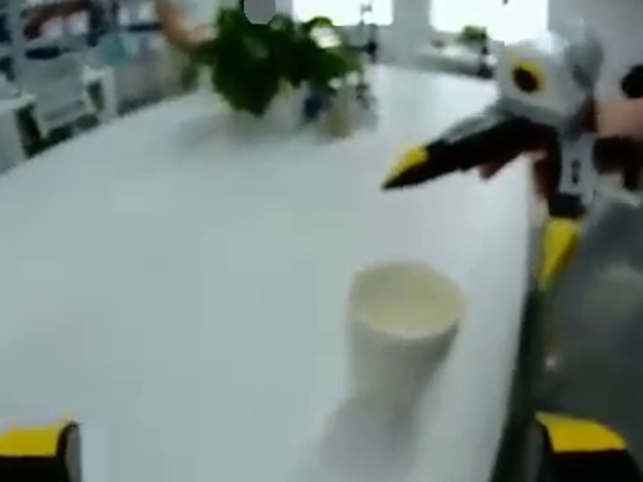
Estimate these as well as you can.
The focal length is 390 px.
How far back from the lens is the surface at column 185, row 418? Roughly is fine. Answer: Roughly 0.28 metres.
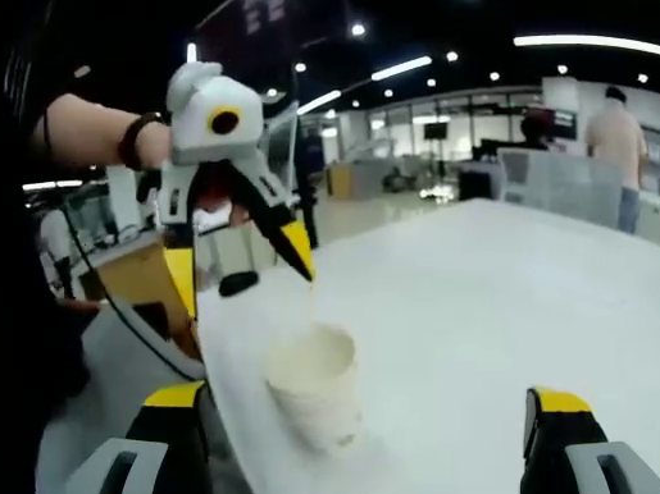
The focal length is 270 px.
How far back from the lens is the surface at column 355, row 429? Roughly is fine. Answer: Roughly 0.18 metres.
